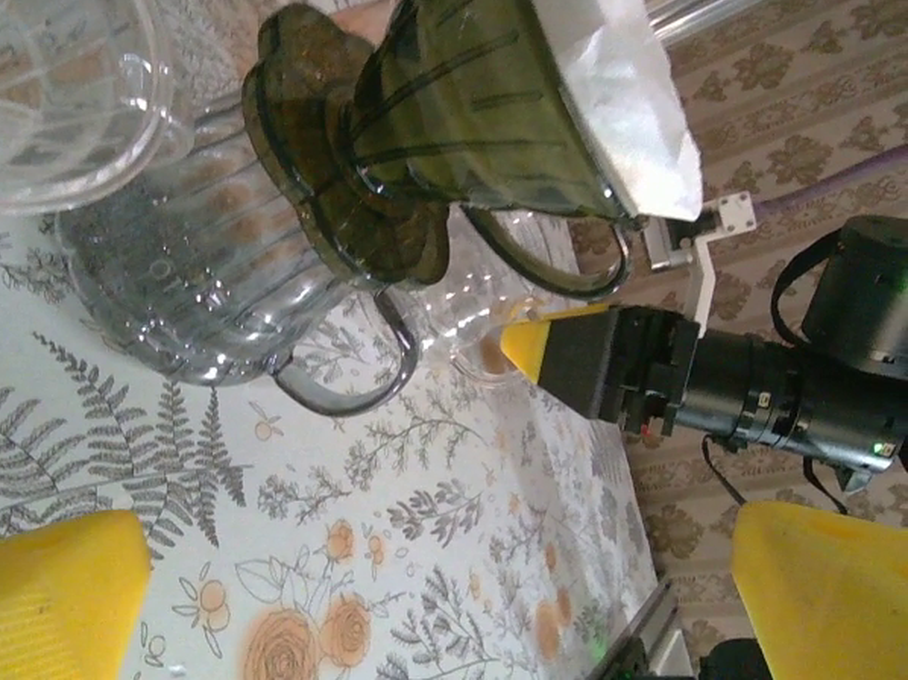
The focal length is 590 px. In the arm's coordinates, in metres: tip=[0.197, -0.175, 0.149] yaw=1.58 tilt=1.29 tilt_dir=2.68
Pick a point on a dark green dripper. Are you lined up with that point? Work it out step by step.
Dark green dripper: at (427, 122)
Where the gripper would land if it went straight down: (2, 603)
Error right in the picture: about 0.000 m
Error up in the picture: about 0.101 m
Picture right, in the arm's axes = (cos(yaw), sin(yaw)) = (cos(1.58), sin(1.58)) = (-0.009, 1.000)
Picture up, in the arm's axes = (-sin(yaw), cos(yaw)) = (-1.000, -0.009)
Move = error right * picture right + error up * picture up = 0.000 * (-0.009, 1.000) + 0.101 * (-1.000, -0.009) = (-0.101, -0.001) m
Goal = tip + move = (0.197, -0.175) + (-0.101, -0.001) = (0.096, -0.176) m
Distance to move = sqrt((-0.101)^2 + (-0.001)^2) = 0.101 m
Lined up (within 0.02 m)? 0.101 >= 0.02, so no
